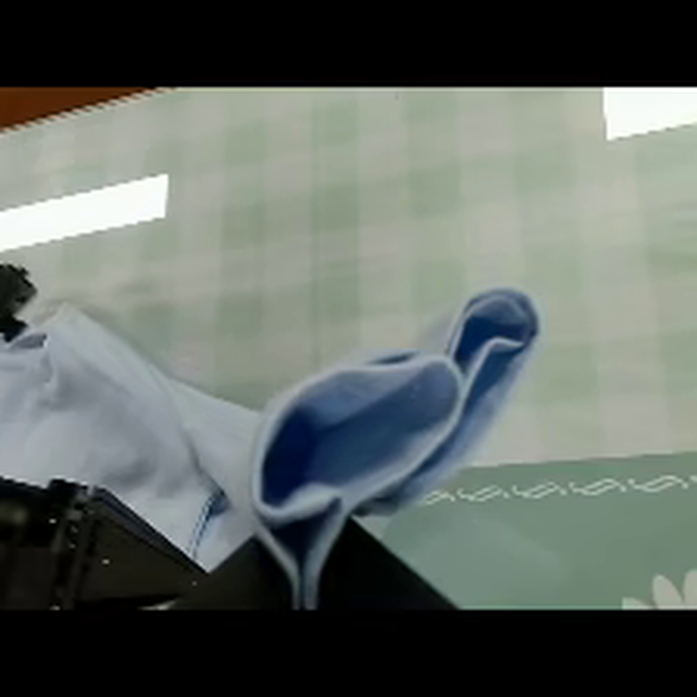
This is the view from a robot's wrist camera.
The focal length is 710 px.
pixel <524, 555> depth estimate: 449mm.
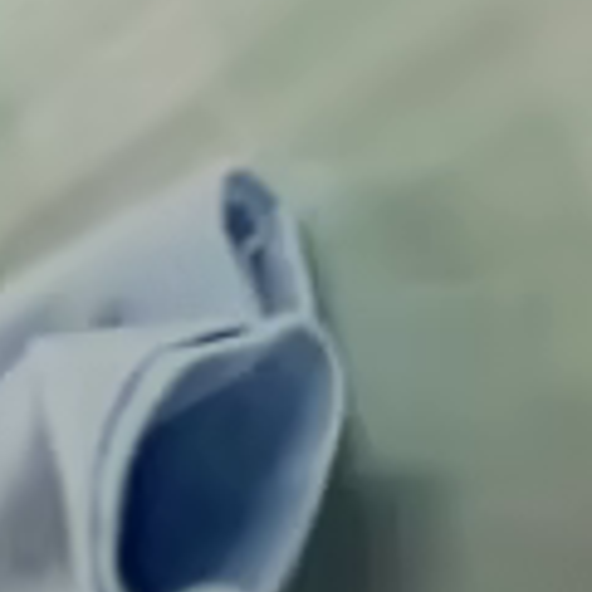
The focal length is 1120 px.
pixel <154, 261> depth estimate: 165mm.
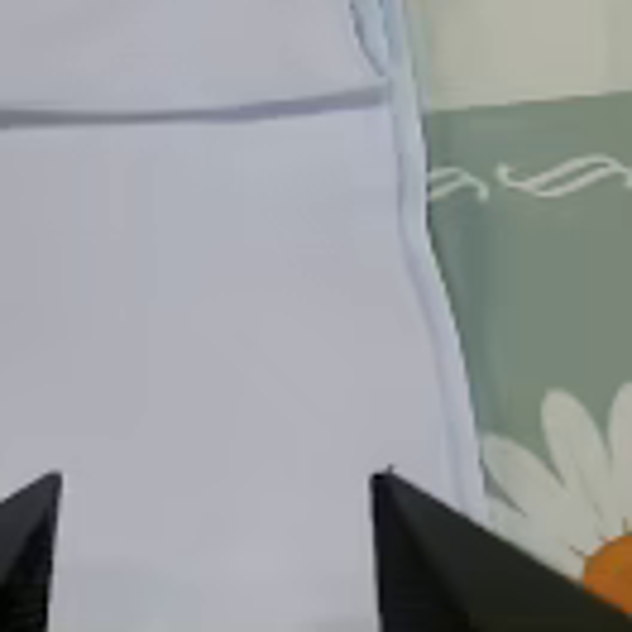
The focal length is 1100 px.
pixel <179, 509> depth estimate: 372mm.
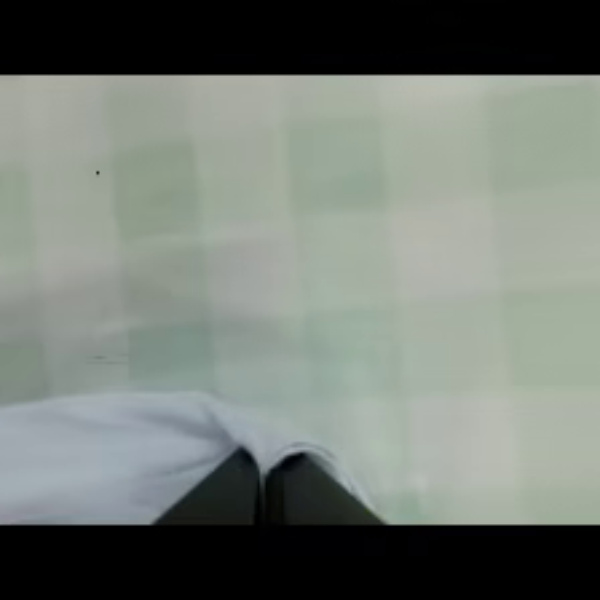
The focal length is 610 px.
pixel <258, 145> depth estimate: 263mm.
